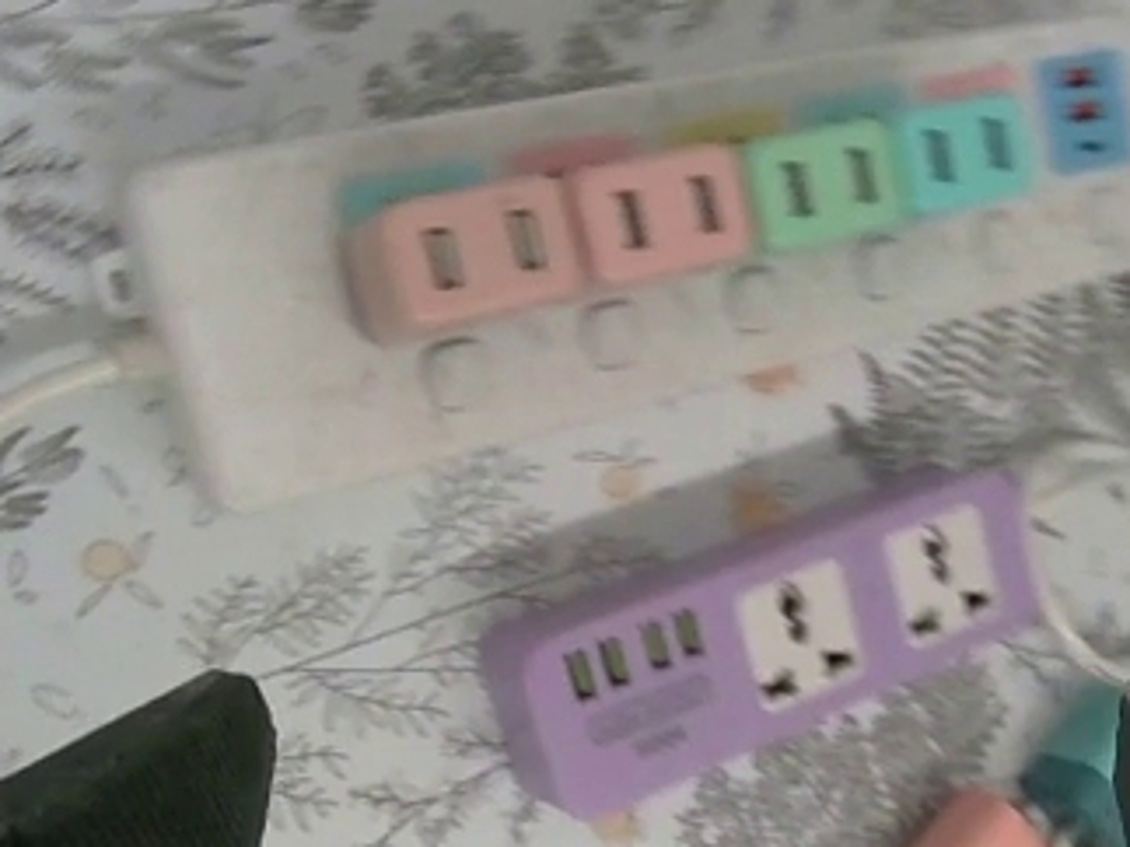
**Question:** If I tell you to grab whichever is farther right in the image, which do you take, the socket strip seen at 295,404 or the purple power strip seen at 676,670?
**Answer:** the purple power strip

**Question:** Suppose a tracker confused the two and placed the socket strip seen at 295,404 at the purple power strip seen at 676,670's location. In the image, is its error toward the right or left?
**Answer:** right

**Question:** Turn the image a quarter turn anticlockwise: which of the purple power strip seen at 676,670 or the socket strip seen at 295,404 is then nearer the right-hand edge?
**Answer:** the purple power strip

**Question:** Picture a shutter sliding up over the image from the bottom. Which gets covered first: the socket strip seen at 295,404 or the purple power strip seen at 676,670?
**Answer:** the purple power strip

